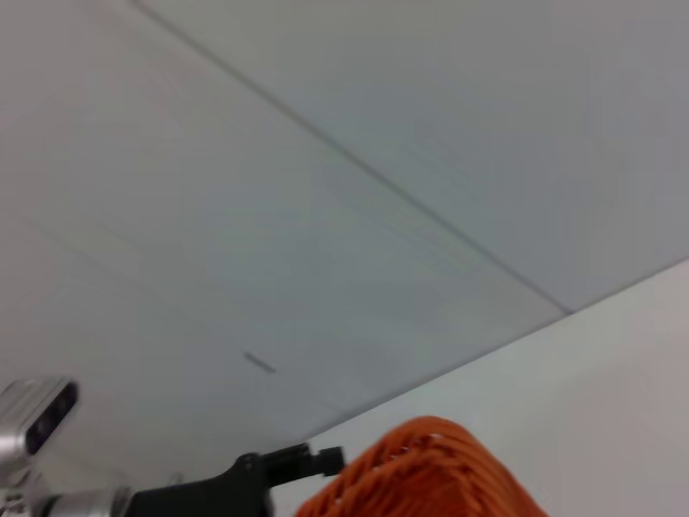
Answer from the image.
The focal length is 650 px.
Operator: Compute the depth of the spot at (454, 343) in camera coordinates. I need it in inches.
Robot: 25.7 inches
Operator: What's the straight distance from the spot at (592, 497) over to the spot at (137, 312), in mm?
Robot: 503 millimetres
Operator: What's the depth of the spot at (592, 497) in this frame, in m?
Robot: 0.461 metres
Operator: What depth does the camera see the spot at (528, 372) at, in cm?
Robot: 59.5 centimetres
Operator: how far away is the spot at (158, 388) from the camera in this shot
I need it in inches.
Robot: 33.3 inches
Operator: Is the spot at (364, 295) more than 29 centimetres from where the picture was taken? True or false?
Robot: True
